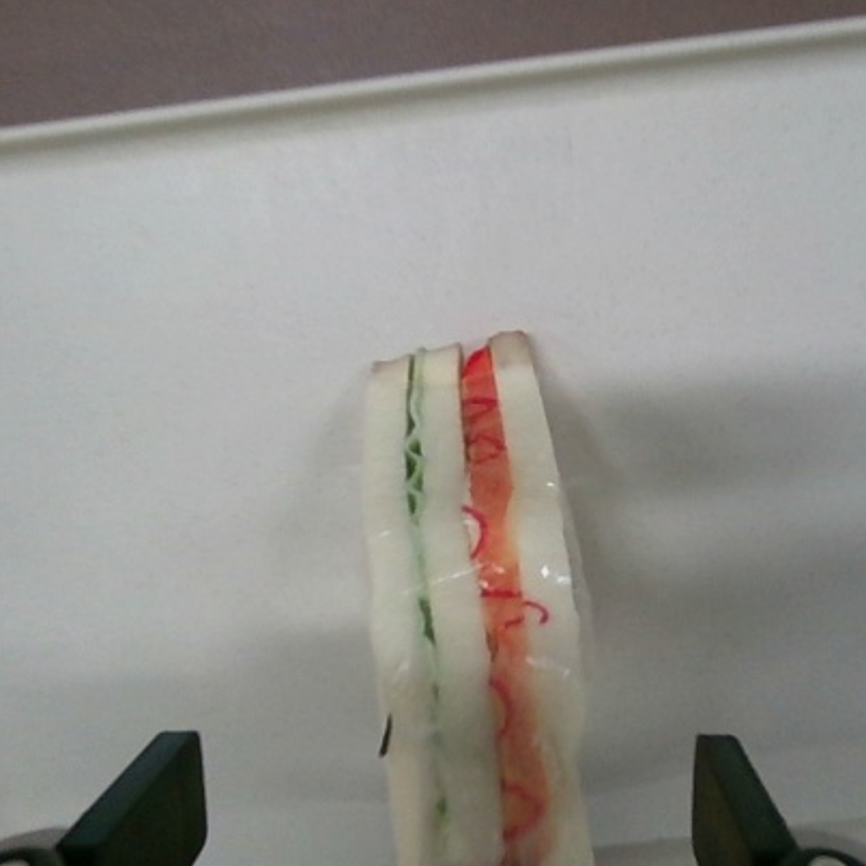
In this camera frame, the fingers aim at the sandwich once they move up.
In its own frame, the gripper should go toward the cream tray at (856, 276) by 4 inches to the right and 4 inches up.
The depth of the sandwich is 8 inches.
